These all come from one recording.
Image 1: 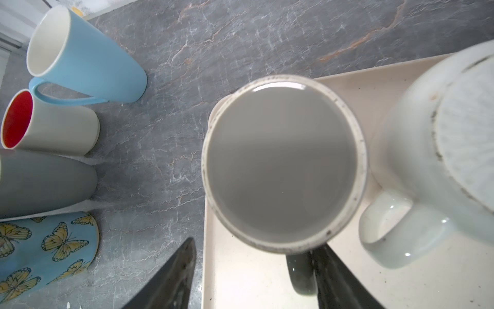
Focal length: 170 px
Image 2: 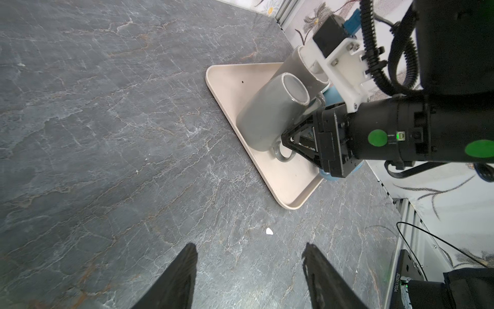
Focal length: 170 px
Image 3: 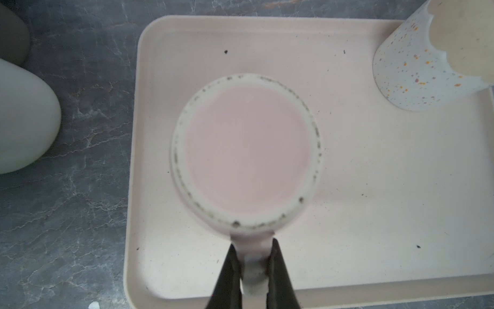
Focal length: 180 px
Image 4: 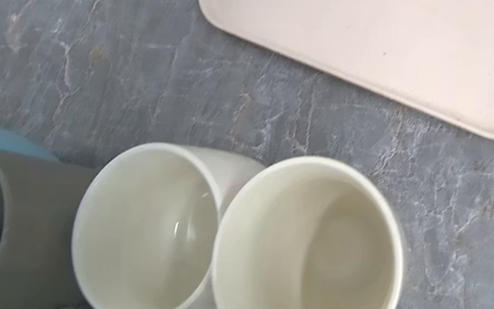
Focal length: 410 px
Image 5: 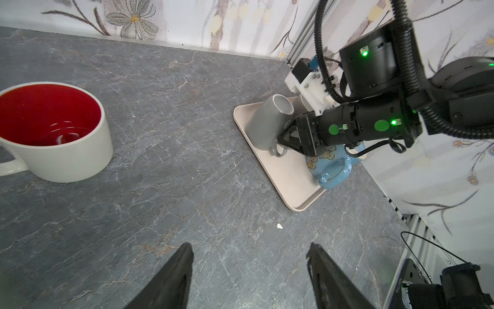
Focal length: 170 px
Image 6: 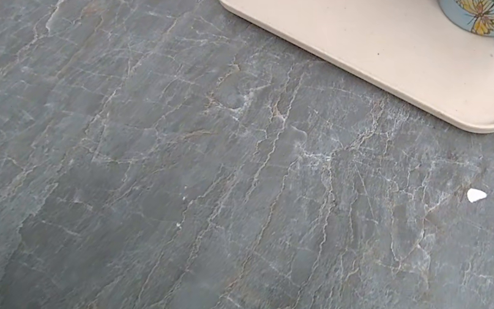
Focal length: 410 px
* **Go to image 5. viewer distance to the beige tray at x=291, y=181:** 396 millimetres.
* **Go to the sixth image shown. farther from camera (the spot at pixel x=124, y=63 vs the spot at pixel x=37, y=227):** The spot at pixel x=124, y=63.
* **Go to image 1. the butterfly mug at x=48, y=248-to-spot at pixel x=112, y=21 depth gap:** 134 millimetres.
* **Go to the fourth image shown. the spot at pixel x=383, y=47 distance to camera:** 270 millimetres.
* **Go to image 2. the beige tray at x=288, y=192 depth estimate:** 292 millimetres.
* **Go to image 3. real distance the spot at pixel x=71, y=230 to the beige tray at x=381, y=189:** 305 millimetres.
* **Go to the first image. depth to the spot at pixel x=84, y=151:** 293 millimetres.
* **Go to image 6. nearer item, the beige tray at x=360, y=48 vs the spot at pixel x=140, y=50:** The beige tray at x=360, y=48.
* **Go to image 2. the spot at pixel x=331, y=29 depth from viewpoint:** 171 millimetres.
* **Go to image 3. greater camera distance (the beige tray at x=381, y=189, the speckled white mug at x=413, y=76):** The beige tray.
